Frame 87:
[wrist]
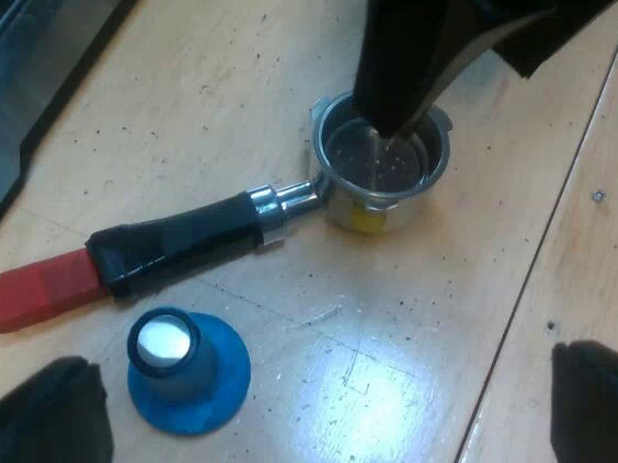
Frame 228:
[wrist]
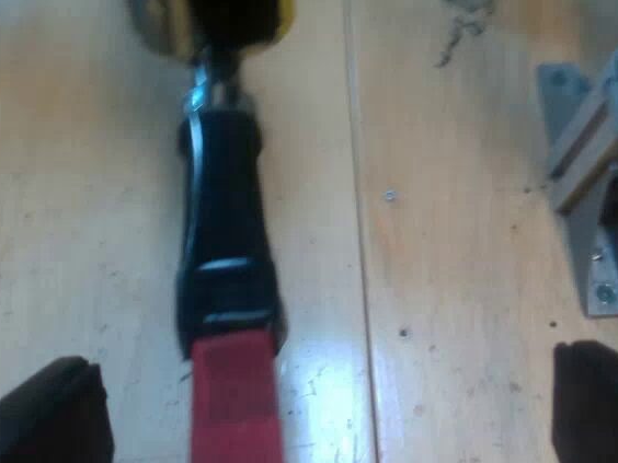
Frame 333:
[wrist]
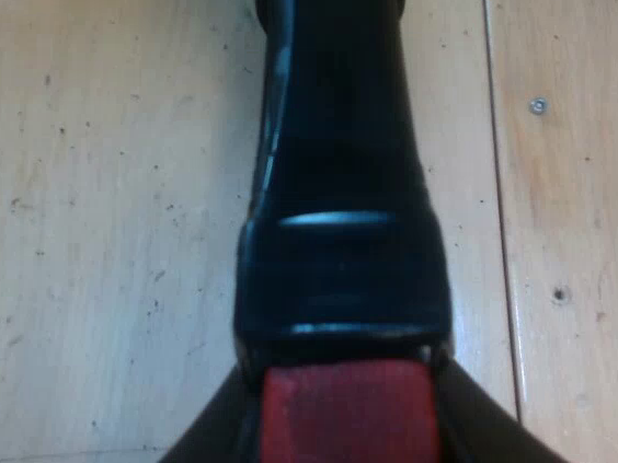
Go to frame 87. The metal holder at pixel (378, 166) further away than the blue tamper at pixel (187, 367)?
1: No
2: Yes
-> 2
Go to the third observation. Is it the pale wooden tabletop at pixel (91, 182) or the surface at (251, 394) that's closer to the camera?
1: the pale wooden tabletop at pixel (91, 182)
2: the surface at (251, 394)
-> 2
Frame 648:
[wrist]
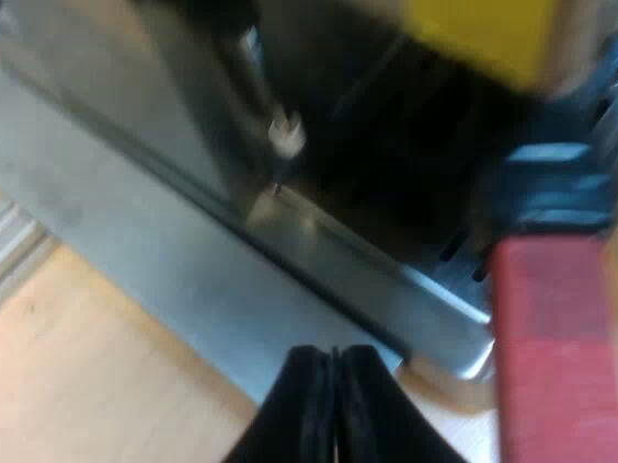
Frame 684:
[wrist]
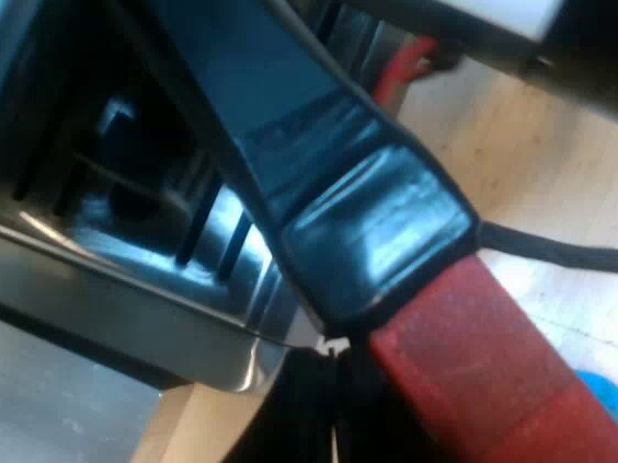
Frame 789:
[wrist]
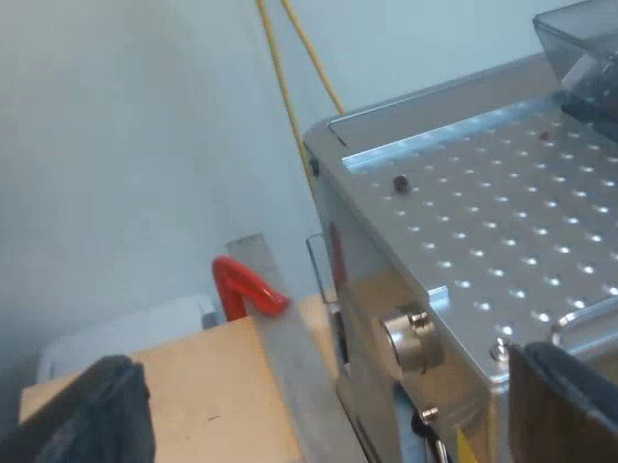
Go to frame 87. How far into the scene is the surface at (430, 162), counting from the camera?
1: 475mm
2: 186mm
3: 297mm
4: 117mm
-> 3
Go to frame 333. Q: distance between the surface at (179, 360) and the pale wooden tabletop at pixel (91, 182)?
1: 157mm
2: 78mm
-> 2
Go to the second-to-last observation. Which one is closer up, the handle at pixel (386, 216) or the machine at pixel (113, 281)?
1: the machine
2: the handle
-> 2
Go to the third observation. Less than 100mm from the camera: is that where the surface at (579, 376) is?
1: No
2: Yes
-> 1
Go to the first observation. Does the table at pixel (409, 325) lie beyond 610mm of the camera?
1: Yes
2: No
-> 2
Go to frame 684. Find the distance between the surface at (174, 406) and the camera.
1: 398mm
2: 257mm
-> 2
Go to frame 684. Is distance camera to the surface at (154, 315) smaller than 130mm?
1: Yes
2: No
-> 2
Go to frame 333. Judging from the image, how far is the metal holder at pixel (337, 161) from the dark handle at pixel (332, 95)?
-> 13mm
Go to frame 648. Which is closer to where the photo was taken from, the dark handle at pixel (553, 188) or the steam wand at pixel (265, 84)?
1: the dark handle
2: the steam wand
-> 1
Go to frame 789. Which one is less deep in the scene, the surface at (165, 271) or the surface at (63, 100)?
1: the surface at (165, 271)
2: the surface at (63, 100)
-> 2
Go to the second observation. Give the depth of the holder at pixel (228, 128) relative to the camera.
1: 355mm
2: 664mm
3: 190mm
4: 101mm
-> 3
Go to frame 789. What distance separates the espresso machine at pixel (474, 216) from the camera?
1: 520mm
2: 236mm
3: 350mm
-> 3
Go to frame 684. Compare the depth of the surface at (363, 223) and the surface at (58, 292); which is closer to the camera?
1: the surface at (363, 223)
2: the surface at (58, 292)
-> 1
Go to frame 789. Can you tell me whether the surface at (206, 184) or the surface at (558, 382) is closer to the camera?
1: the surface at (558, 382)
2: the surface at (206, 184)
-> 1
